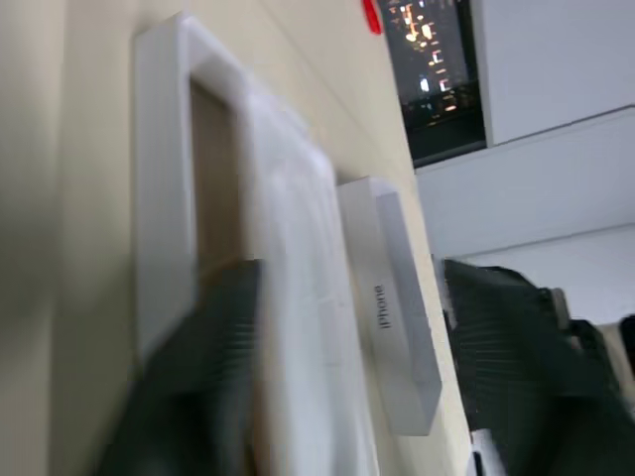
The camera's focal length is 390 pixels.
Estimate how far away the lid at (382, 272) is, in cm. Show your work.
Real size ≈ 19.0 cm
Endpoints: (360, 180), (421, 435)
Size in pixels = √((421 - 360)² + (435 - 180)²) = 262 px
Distance from the camera = focal length · real size / size in pixels = 390 · 19.0 / 262 = 28.3 cm
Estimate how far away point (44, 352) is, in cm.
8.2
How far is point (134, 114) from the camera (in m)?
0.122
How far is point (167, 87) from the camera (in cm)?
11.7
